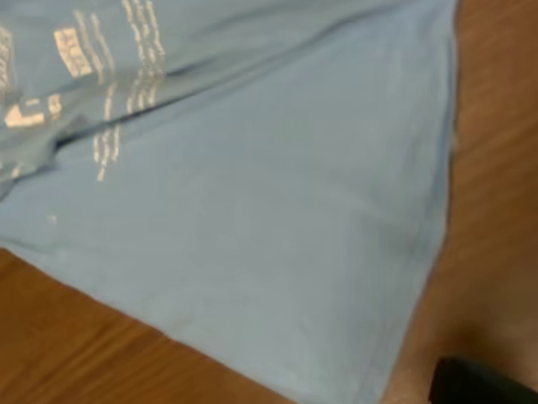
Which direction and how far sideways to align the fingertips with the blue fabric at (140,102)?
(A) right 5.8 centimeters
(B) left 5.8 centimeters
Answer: B
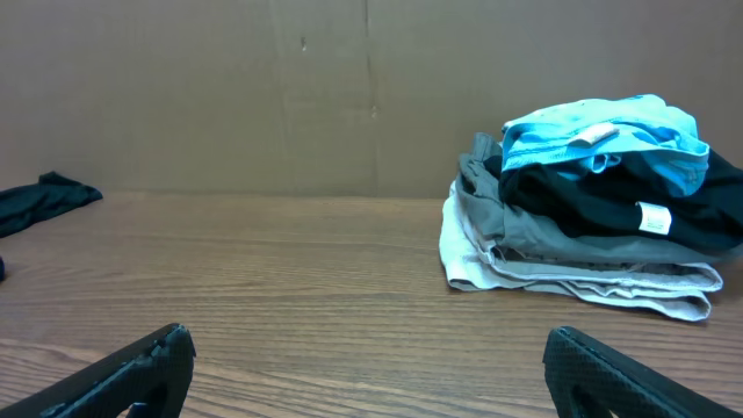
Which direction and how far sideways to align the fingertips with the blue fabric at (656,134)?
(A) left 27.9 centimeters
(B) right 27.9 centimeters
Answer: B
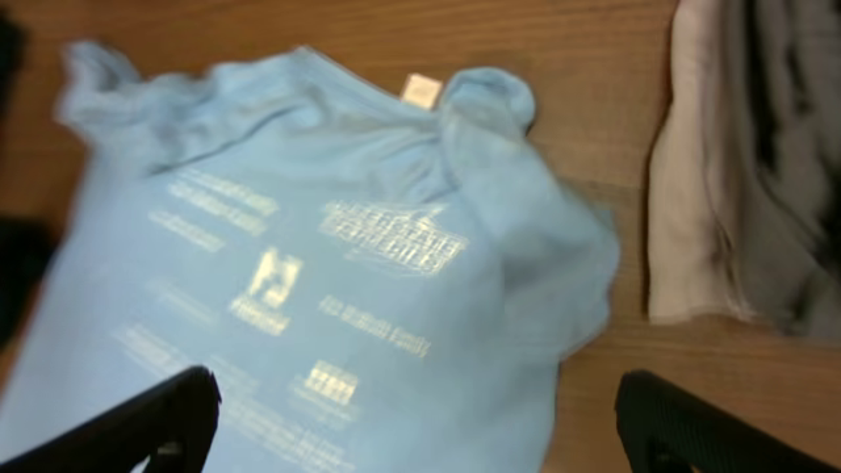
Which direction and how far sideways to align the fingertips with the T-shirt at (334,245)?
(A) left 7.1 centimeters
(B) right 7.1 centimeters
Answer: A
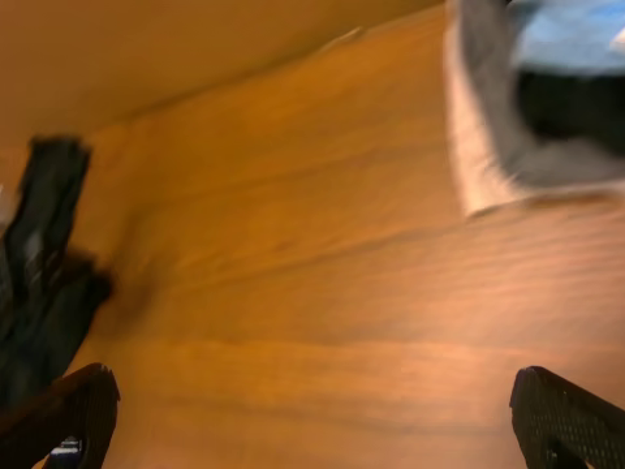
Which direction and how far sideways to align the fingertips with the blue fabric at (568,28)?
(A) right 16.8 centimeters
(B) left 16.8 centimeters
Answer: A
